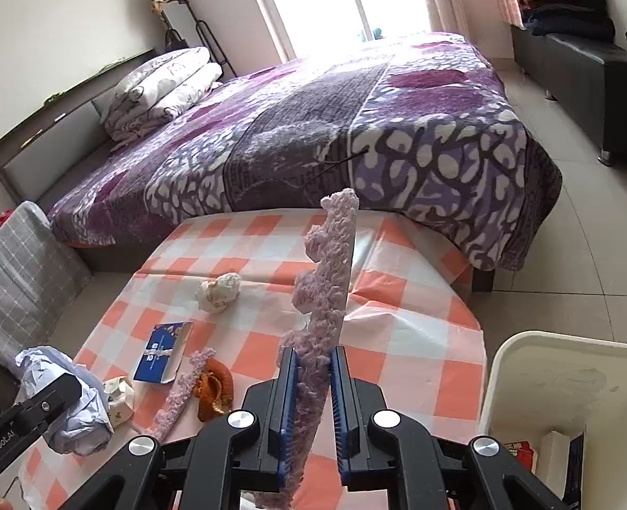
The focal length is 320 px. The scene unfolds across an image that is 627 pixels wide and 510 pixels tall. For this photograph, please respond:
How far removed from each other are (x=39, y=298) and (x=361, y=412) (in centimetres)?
157.6

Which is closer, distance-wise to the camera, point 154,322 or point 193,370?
point 193,370

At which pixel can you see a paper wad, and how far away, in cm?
[219, 292], 39.4 cm

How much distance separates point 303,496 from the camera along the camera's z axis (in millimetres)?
217

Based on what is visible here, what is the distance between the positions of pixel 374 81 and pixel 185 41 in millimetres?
2029

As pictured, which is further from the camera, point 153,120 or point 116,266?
point 153,120

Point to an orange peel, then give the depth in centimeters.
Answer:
[214,392], 30.8 centimeters

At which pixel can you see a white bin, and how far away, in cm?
(577,356), 22.8 cm

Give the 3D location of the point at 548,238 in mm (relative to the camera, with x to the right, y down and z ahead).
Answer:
(576, -52, 636)

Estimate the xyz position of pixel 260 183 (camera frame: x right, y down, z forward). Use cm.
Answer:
(-9.7, -13.1, 57.7)

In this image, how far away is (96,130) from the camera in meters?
1.570

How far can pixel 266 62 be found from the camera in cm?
237.3

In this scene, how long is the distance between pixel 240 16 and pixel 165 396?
9.215 ft

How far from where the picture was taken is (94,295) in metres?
1.166

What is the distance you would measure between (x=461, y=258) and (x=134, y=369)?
53.4 cm

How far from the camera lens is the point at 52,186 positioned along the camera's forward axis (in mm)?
1349

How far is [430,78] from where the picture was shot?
611 mm

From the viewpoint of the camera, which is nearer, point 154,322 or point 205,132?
point 154,322

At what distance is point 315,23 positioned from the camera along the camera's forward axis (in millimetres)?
2110

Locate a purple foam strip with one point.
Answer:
(328, 282)

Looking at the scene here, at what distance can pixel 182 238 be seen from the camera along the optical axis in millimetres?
607
